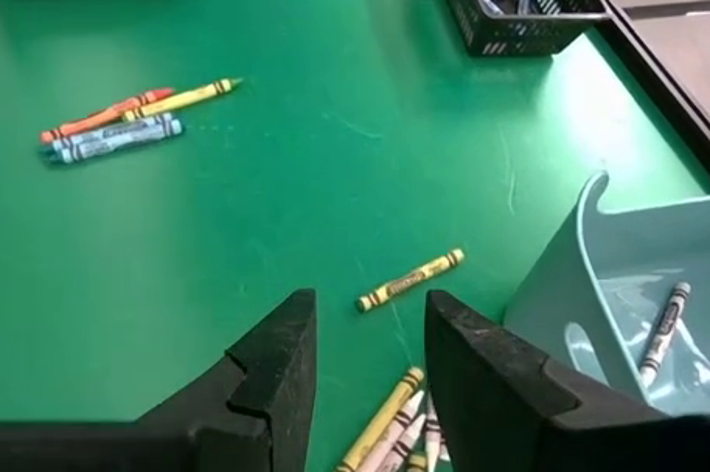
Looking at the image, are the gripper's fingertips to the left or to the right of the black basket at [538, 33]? Left.
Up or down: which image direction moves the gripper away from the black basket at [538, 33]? Down.
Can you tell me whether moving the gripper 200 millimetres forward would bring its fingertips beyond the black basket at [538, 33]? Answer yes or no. No.
